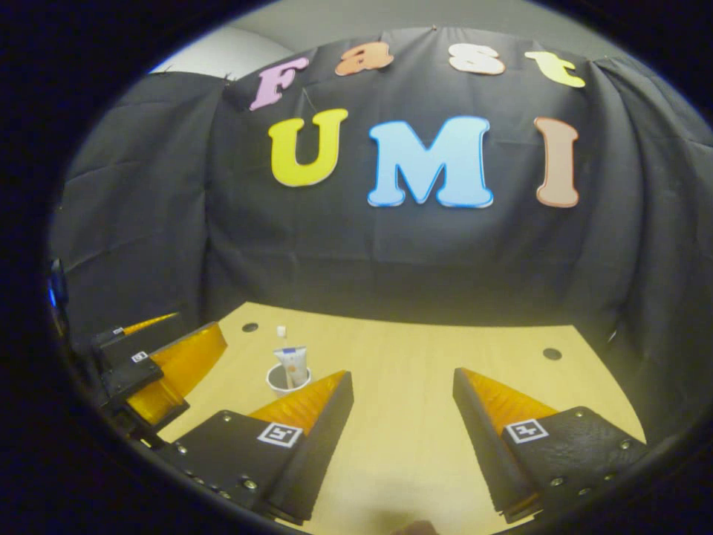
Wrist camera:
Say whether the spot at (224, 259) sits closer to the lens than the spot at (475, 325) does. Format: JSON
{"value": false}

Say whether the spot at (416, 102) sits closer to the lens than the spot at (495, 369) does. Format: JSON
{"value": false}

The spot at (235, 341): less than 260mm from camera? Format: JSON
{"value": false}

